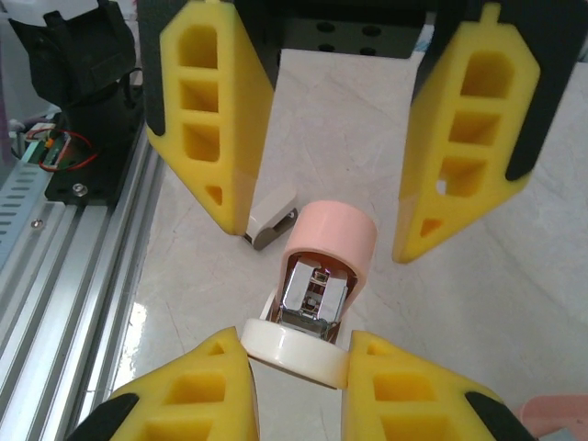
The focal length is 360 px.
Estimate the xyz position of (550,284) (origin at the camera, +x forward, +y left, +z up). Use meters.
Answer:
(0.350, -0.256, -0.061)

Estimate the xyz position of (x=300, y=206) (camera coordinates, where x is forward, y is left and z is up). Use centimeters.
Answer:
(38.5, -1.2, 1.7)

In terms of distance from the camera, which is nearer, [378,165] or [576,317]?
[576,317]

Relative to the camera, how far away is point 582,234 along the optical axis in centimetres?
39.2

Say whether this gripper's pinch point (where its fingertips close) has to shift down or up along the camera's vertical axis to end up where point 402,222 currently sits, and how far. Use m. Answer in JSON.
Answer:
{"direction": "up", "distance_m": 0.035}

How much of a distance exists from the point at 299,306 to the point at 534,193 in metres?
0.448

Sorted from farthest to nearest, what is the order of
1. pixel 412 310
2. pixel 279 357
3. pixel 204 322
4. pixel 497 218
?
1. pixel 497 218
2. pixel 412 310
3. pixel 204 322
4. pixel 279 357

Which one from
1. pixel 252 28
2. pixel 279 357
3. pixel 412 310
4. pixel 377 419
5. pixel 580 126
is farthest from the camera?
pixel 580 126

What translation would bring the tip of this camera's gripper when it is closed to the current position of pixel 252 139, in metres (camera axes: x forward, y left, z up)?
(0.021, 0.013, 0.061)

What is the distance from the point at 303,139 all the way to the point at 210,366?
401 mm

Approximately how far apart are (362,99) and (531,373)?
0.383m

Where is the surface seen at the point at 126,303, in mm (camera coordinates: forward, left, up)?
(307, 140, -70)

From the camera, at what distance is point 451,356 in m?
0.300

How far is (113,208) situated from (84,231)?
3.7 cm

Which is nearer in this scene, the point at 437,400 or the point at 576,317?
the point at 437,400

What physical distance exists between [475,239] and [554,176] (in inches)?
6.70

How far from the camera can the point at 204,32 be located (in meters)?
0.089

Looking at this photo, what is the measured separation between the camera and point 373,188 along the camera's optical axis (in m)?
0.409

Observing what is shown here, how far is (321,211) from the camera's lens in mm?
90

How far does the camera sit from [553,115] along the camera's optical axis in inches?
3.22

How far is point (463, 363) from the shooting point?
0.297m

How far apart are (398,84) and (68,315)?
1.689 ft

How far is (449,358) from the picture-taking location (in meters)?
0.299

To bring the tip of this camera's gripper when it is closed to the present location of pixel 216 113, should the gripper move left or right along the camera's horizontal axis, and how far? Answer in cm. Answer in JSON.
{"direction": "left", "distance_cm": 2.1}

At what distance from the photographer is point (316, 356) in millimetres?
76

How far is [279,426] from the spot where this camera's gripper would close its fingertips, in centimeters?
20.1

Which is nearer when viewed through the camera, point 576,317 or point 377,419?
point 377,419
